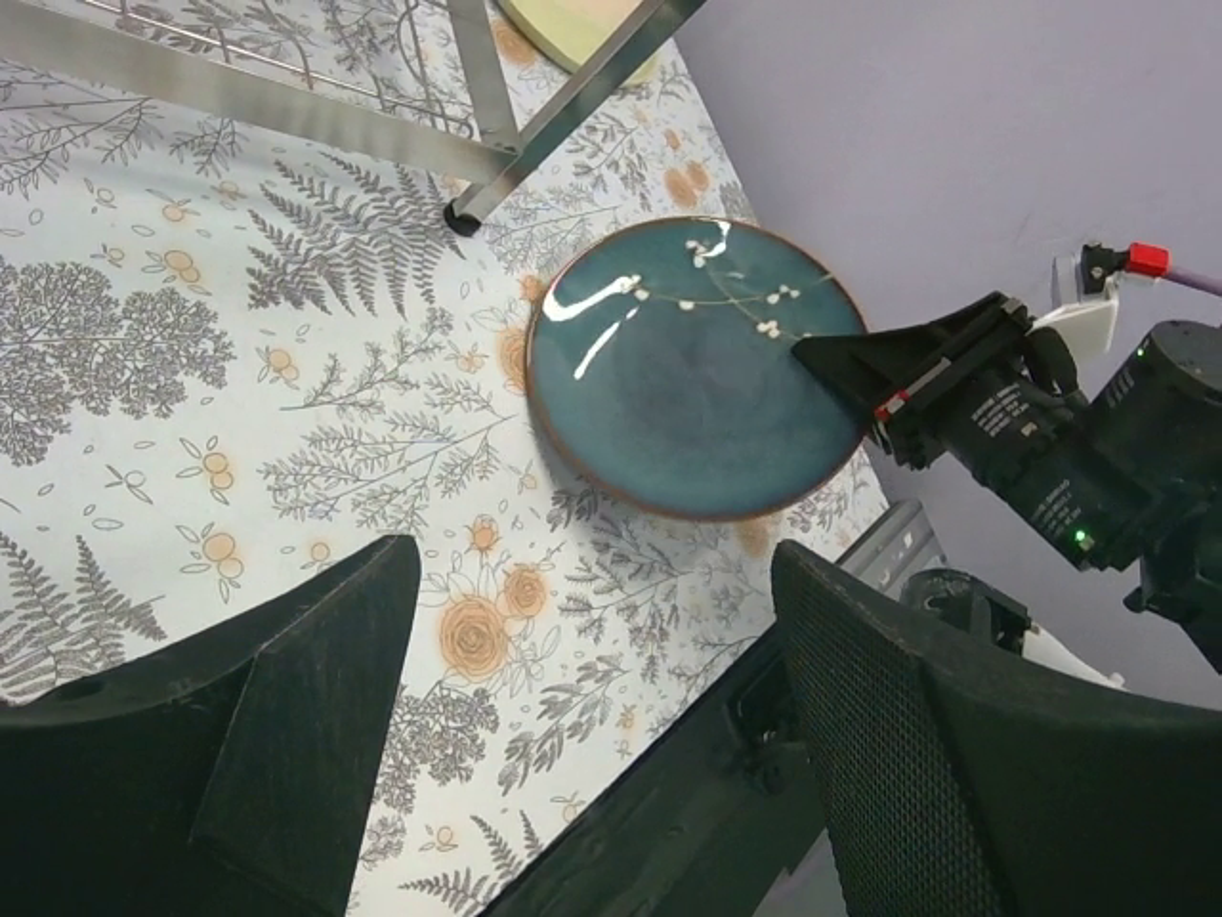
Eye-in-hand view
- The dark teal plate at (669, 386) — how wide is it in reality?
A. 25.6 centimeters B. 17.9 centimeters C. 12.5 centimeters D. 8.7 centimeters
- B
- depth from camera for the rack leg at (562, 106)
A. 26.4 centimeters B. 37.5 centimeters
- B
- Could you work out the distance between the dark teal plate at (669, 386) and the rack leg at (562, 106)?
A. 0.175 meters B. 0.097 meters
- A
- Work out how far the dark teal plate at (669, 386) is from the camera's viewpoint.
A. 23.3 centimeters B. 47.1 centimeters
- B
